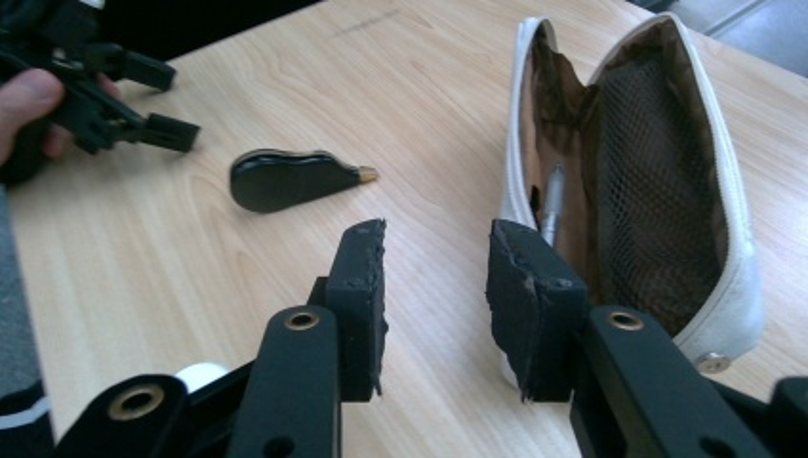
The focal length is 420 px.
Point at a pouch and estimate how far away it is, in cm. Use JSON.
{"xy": [654, 231], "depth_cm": 19.6}
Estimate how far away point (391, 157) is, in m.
0.32
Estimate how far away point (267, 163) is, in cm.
26.4
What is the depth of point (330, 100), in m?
0.37
